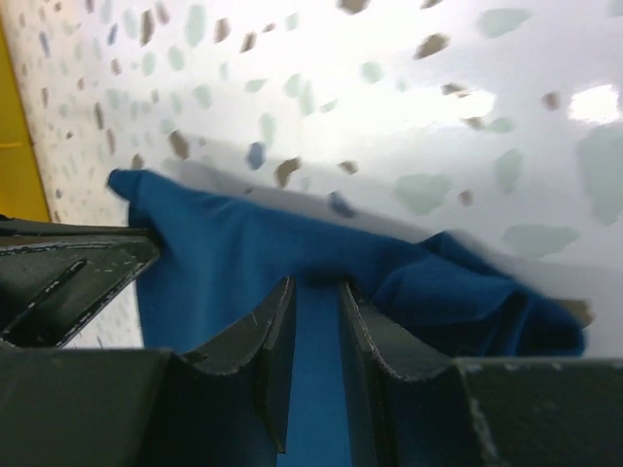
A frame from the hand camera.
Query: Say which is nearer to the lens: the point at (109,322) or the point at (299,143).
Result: The point at (299,143)
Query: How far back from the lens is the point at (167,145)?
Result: 0.245 metres
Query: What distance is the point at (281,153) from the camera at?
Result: 0.184 metres
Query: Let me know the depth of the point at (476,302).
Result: 0.129 metres
